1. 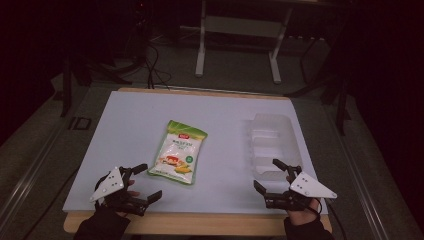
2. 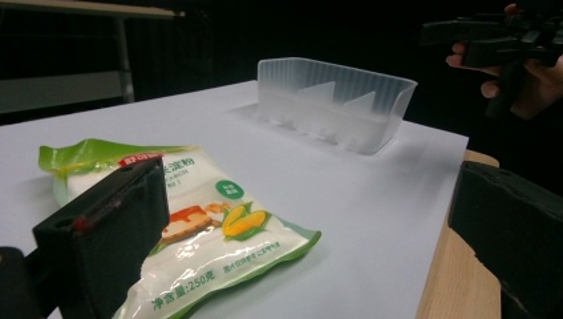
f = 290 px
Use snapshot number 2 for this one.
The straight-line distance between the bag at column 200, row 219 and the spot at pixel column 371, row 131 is 0.272 metres.
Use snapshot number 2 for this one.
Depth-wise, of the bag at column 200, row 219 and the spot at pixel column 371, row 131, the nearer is the bag at column 200, row 219.
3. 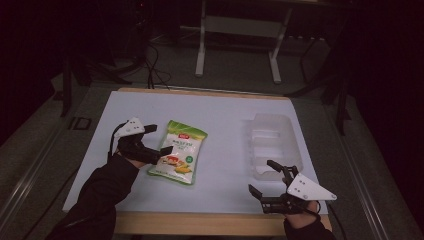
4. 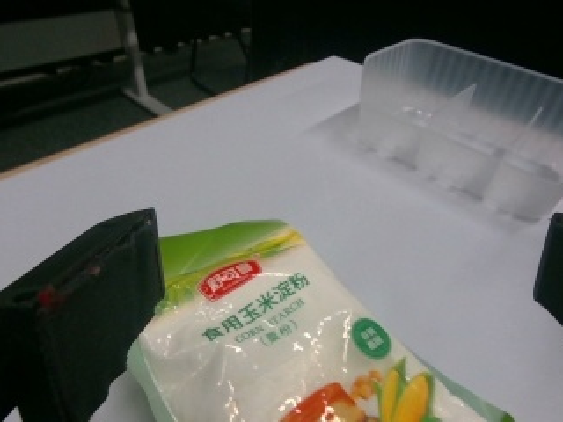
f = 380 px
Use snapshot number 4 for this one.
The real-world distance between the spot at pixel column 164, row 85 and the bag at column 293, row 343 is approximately 2.038 metres.
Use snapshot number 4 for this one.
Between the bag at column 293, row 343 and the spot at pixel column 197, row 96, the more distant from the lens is the spot at pixel column 197, row 96.
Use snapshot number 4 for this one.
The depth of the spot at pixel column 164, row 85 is 2.020 metres.
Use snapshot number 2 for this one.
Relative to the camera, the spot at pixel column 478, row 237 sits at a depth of 0.077 metres.
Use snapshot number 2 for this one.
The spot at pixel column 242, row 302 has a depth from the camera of 0.186 metres.
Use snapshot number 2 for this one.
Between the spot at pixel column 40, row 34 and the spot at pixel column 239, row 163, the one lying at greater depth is the spot at pixel column 40, row 34.
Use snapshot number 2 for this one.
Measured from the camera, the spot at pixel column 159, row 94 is 2.470 metres away.
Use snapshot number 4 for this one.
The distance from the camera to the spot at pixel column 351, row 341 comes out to 0.215 metres.
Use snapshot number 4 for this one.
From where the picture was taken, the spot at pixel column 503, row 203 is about 0.351 metres away.
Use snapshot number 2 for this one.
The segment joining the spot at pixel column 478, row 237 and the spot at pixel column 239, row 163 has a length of 0.296 metres.
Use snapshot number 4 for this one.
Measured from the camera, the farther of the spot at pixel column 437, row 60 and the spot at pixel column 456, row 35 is the spot at pixel column 456, row 35.
